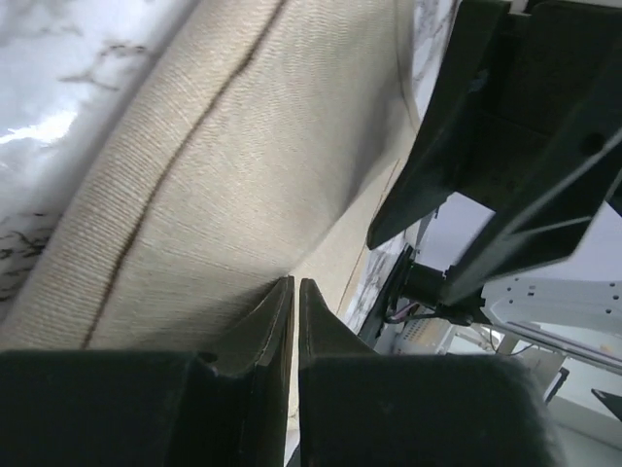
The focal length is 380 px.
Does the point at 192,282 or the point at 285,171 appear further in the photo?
the point at 285,171

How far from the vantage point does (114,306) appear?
0.282 ft

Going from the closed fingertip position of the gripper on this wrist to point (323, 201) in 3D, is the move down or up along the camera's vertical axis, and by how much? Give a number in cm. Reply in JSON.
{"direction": "up", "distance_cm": 3.6}

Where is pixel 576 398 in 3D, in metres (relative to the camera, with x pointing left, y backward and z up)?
(-1.686, -2.409, -1.025)

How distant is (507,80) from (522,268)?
90 mm

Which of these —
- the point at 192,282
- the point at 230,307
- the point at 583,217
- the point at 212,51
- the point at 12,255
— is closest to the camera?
the point at 12,255

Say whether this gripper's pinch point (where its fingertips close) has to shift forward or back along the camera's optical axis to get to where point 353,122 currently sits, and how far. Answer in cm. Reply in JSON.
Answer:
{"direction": "forward", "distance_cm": 4.1}

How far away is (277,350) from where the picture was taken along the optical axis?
79mm

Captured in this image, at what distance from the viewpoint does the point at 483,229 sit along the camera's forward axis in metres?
0.155

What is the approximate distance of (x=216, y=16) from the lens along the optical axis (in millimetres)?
88

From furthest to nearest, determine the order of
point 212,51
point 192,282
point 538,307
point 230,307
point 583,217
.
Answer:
point 538,307 > point 583,217 > point 230,307 > point 192,282 > point 212,51

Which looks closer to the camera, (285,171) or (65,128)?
(65,128)

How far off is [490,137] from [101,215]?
7.50 inches

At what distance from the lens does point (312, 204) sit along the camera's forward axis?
17.6 centimetres

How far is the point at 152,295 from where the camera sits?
0.317 feet

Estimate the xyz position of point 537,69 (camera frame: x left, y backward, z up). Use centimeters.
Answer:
(-10.1, -16.9, 7.6)

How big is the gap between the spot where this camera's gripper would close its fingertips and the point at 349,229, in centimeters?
11.1

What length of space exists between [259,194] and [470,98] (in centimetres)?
12.0

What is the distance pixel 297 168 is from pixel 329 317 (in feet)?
0.231

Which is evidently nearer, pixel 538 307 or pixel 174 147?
pixel 174 147

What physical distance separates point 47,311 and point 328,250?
163 mm

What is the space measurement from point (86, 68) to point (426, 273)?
589 mm

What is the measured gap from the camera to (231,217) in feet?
0.387

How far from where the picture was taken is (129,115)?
0.256ft

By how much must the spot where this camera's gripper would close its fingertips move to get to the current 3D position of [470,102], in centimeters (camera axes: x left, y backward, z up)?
(-8.2, -3.4, 8.4)

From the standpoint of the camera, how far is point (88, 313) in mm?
80

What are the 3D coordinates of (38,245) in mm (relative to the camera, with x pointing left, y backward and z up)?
(52, -71, -1)
